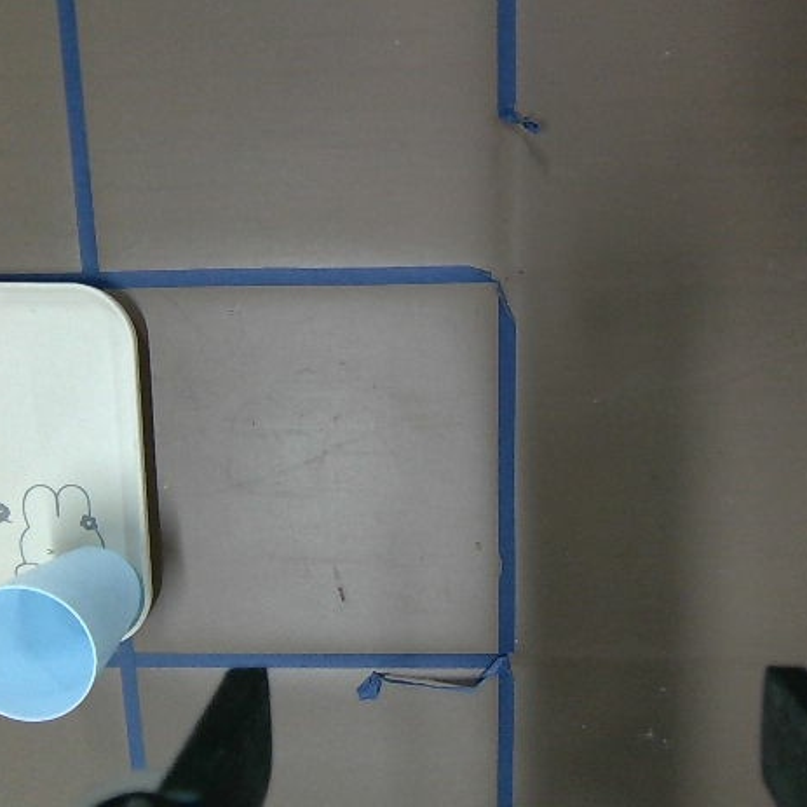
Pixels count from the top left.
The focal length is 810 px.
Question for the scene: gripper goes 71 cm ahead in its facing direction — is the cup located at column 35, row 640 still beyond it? No.
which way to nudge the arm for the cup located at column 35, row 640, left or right Left.
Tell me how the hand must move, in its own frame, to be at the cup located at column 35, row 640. 26.4 cm to the left, 12.3 cm down, 29.8 cm forward.
